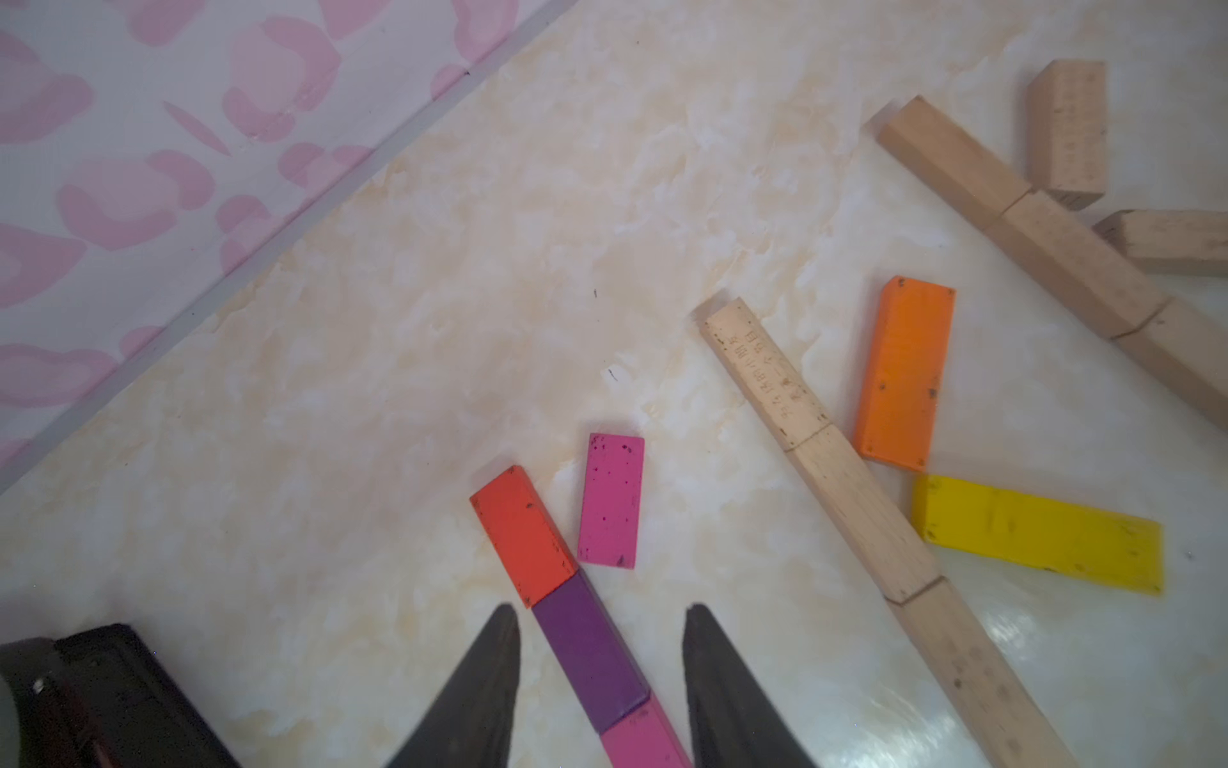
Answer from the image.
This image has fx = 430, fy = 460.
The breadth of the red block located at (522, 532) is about 32 millimeters.
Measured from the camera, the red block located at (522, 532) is 221 millimeters away.
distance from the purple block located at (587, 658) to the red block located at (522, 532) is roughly 63 millimeters
